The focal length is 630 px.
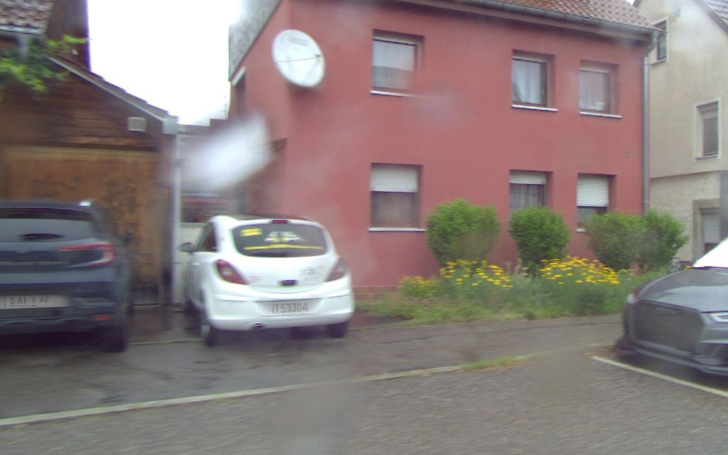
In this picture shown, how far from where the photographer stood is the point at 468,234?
1051cm

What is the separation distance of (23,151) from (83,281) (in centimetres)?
478

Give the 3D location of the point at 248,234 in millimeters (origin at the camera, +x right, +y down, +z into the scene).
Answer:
(-1227, 74, 6883)

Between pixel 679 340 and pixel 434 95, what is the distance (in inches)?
283

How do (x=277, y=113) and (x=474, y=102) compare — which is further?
(x=474, y=102)

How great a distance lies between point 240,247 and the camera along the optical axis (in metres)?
6.96

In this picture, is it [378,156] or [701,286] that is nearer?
[701,286]

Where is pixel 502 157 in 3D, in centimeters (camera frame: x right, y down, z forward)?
(280, -136, 1245)

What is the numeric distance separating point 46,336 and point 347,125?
21.1ft

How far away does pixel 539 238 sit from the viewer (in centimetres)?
1114

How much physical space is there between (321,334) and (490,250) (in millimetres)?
5820

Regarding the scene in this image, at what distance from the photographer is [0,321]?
6.01m

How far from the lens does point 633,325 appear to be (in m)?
6.21

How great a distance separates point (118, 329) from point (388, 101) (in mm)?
6813

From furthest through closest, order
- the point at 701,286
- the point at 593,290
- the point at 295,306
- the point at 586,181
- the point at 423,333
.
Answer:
1. the point at 586,181
2. the point at 593,290
3. the point at 423,333
4. the point at 295,306
5. the point at 701,286

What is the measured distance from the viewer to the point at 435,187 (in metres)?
12.0

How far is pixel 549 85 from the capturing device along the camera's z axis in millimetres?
12946

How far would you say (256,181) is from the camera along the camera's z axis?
13.1 meters

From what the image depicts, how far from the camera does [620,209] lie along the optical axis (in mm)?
12269

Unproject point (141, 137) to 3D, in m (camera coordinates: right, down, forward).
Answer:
(-3.55, -1.39, 10.37)

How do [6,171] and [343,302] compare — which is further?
[6,171]

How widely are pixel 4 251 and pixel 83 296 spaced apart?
0.78 meters

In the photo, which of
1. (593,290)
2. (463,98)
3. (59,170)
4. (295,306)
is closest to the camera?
(295,306)
